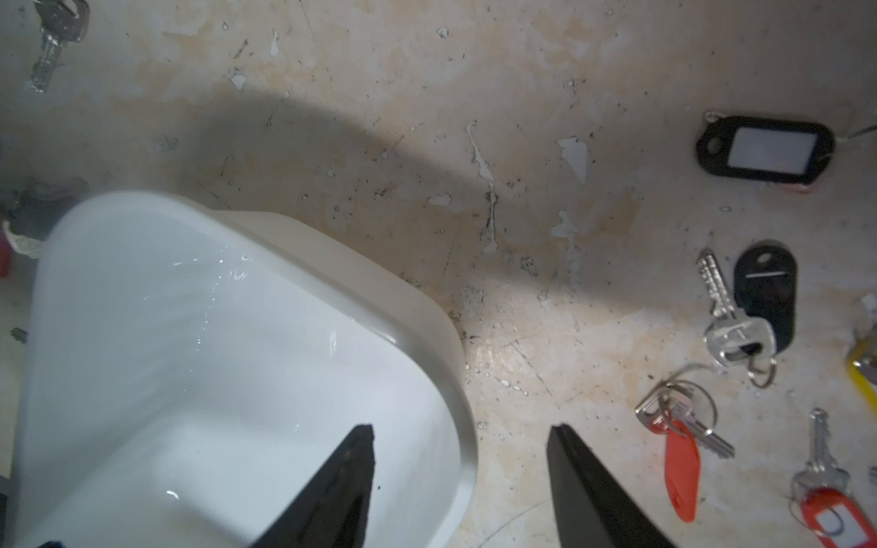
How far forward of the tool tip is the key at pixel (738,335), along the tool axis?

2.0 in.

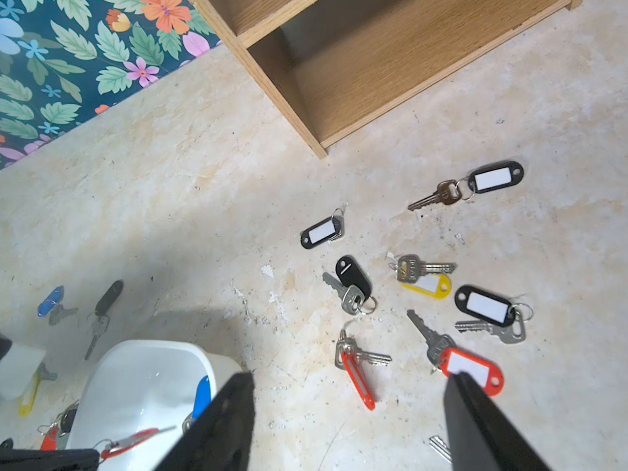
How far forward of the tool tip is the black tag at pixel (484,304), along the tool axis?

5.9 in.

